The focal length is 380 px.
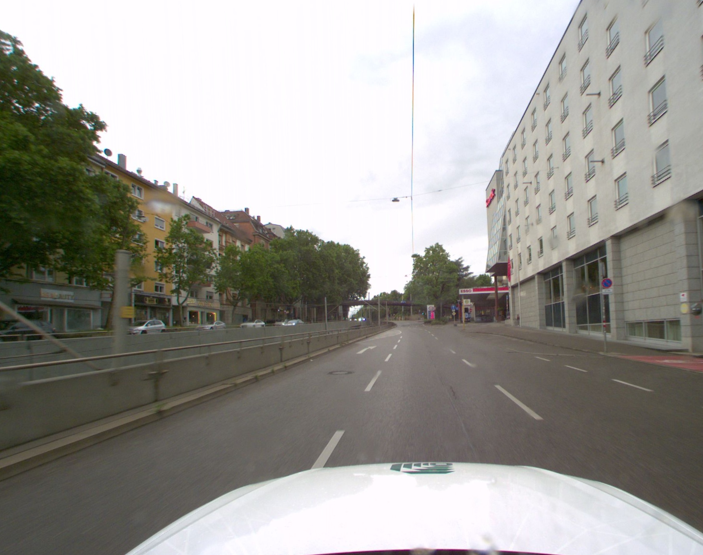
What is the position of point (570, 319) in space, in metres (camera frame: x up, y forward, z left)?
(-2.92, 24.89, -15.71)

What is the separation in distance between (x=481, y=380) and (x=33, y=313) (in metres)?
46.5

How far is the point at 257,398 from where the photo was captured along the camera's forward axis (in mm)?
7856

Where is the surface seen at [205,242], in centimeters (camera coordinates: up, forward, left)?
(394, 5133, 1731)

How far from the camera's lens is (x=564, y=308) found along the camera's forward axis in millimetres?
26770

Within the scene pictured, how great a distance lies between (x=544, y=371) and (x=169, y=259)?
44.5 meters

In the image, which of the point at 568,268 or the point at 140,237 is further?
the point at 140,237

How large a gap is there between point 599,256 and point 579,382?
17.2m

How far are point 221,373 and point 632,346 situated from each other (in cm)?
1642

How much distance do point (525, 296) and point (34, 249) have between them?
39317mm

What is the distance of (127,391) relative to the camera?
6.66m

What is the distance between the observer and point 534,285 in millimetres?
33995

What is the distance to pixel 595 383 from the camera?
25.5 ft

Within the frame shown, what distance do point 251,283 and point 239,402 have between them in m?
52.6

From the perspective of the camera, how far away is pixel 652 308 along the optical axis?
16.3 meters

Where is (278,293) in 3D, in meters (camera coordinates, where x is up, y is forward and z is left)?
(-3.60, 82.53, 14.33)

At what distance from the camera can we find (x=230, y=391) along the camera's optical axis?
28.5 feet

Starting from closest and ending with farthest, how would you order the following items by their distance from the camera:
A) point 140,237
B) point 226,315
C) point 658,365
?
point 658,365 < point 140,237 < point 226,315

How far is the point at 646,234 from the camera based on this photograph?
16965 mm

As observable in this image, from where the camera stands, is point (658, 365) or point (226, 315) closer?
point (658, 365)

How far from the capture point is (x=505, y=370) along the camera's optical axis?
10501 millimetres

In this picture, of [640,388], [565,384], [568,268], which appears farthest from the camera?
[568,268]

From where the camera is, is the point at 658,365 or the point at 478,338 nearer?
the point at 658,365
